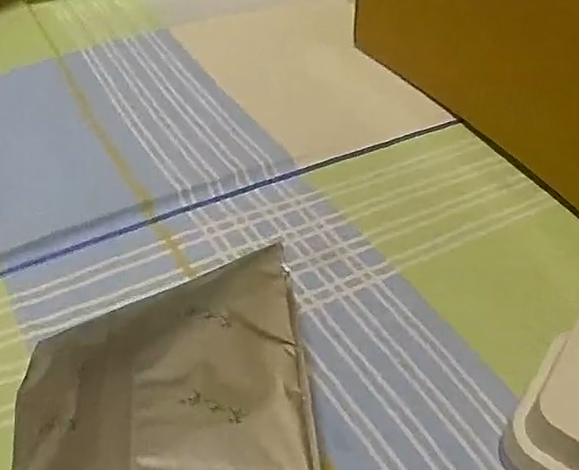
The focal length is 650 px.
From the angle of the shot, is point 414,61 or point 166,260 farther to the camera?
point 414,61

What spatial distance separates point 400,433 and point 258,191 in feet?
0.425

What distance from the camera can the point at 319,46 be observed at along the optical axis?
39.9cm

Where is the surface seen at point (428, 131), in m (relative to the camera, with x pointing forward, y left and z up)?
(0.337, -0.075, 0.056)

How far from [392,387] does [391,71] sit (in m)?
0.228

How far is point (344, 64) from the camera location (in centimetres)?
38.4

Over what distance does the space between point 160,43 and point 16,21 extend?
0.396 feet

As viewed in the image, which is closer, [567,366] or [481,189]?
[567,366]

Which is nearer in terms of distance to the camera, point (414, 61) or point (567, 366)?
point (567, 366)

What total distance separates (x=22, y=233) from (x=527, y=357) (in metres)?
0.209

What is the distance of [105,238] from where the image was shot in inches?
10.16

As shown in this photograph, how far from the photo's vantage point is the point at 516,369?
224 mm

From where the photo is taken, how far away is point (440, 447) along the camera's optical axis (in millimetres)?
197

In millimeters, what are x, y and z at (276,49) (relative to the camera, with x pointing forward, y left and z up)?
(393, 5, 116)

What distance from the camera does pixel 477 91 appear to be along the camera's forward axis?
12.90 inches

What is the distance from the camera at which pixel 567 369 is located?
18.8 centimetres

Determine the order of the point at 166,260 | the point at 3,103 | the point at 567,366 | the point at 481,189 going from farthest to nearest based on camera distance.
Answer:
the point at 3,103 → the point at 481,189 → the point at 166,260 → the point at 567,366

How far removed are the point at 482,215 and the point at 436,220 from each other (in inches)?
0.95

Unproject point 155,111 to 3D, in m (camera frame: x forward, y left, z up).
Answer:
(0.332, 0.068, 0.066)

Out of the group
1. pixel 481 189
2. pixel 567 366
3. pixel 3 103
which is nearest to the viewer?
pixel 567 366

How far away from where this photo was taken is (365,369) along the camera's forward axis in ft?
0.719

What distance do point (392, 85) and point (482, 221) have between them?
0.120m

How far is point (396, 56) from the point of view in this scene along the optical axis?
1.222 feet
